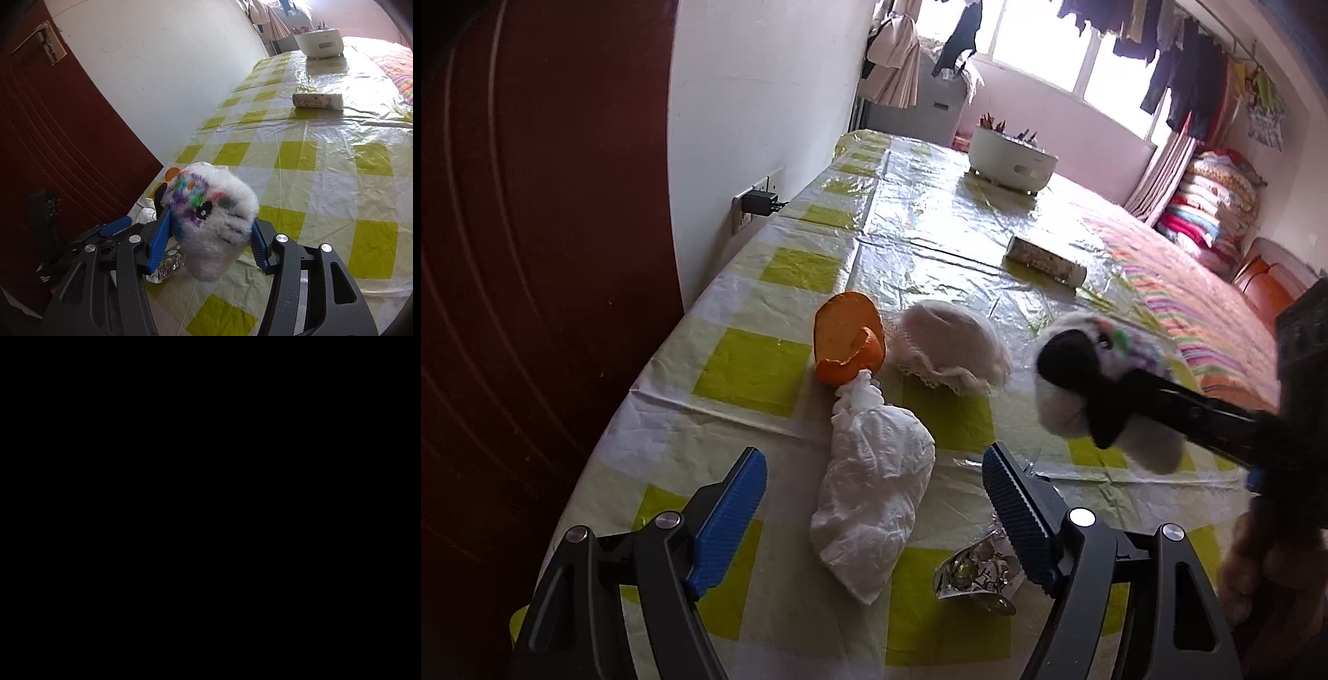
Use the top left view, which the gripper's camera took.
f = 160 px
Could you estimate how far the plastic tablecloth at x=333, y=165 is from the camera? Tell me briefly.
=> Looks like 14.4cm.
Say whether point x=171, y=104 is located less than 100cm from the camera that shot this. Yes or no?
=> Yes
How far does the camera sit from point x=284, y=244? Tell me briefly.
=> 6.7cm.
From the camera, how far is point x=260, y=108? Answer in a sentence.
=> The depth is 32.4cm.
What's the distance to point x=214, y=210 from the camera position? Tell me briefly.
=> Somewhere near 9.3cm.
